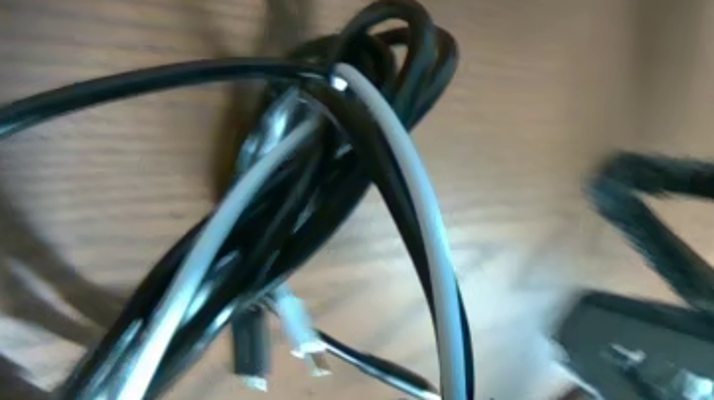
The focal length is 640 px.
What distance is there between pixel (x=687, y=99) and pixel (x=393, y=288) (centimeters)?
Roughly 34 centimeters
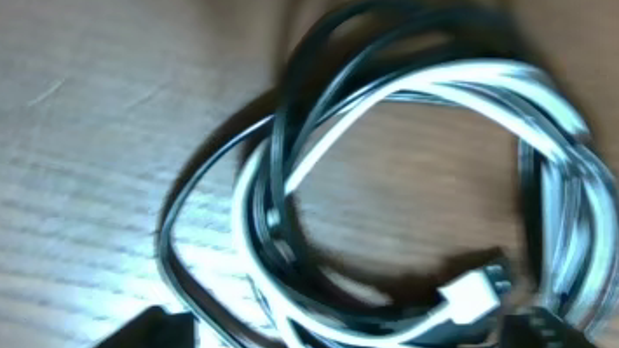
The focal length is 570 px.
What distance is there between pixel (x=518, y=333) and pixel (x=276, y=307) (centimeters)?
Roughly 11 centimeters
